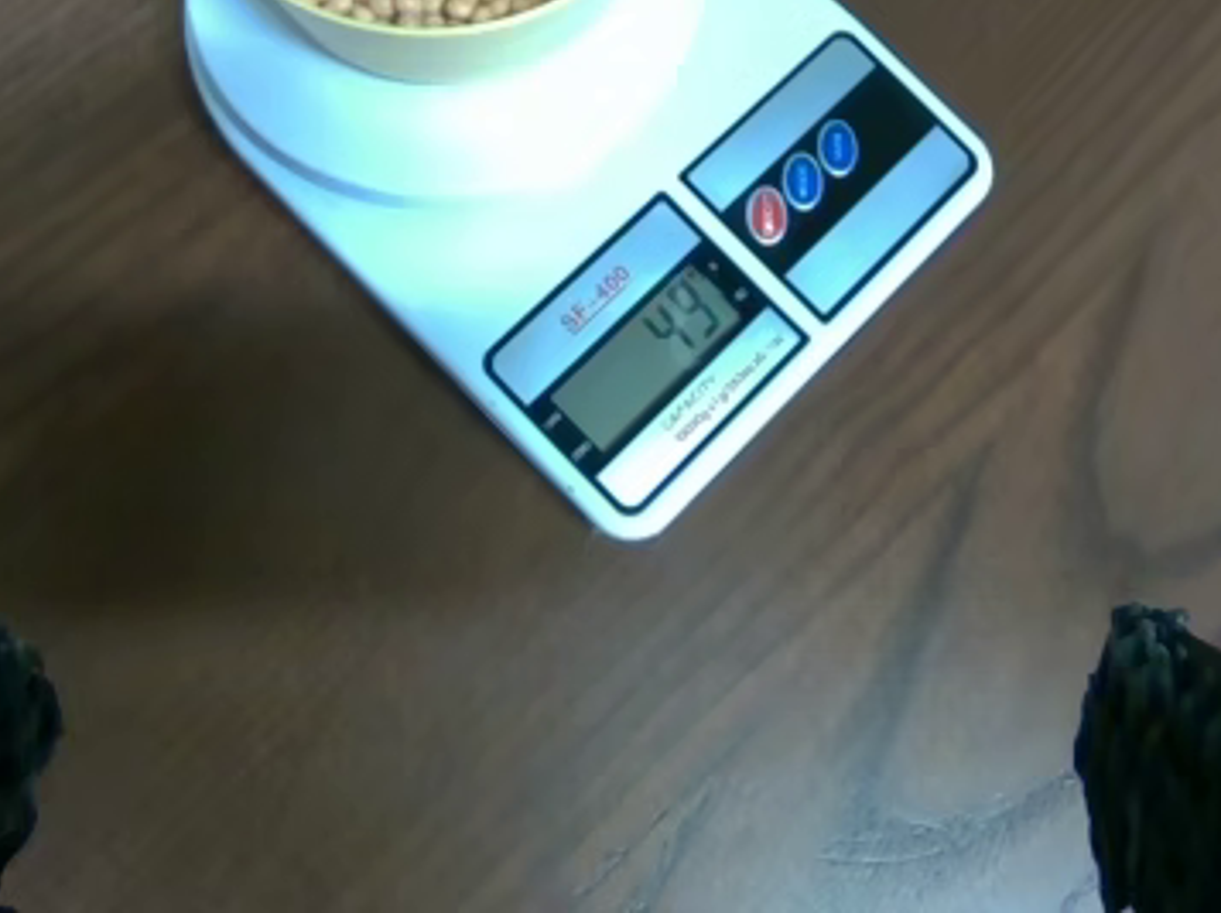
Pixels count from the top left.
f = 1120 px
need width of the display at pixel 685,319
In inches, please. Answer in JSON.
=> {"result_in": 0.8}
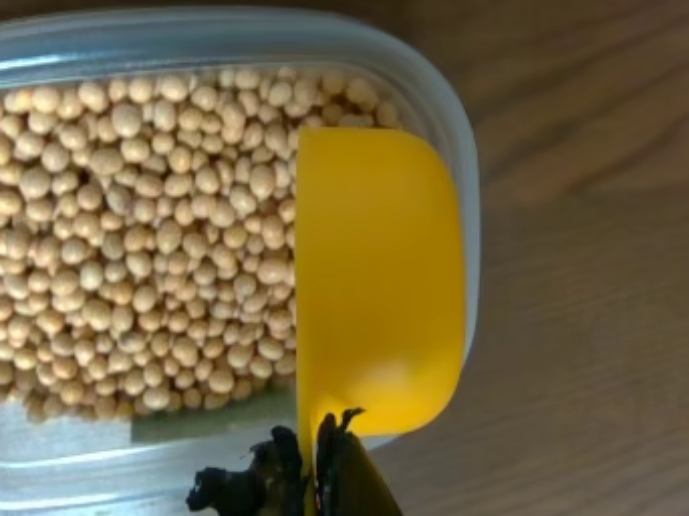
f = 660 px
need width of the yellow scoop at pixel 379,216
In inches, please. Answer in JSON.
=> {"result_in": 1.1}
